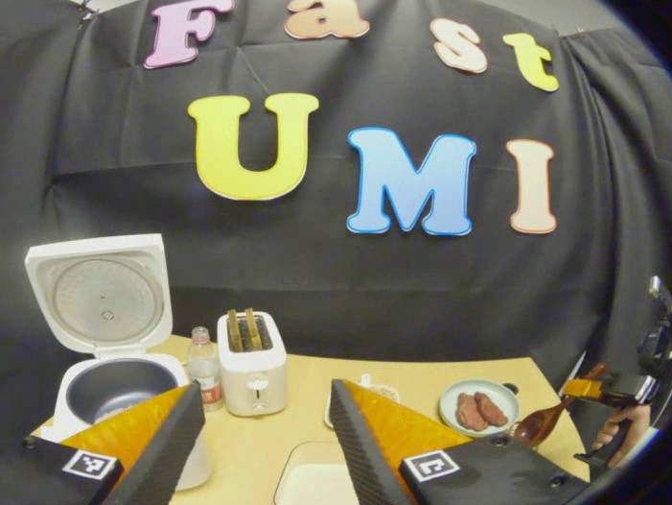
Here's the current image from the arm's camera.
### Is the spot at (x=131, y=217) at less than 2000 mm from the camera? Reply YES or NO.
YES

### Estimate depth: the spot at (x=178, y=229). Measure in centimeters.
79.0 cm

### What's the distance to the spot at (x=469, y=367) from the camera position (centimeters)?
78.5 cm

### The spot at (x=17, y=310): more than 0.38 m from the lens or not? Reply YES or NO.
YES

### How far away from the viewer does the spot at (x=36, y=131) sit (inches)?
21.5 in

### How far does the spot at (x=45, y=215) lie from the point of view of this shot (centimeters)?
65.6 cm

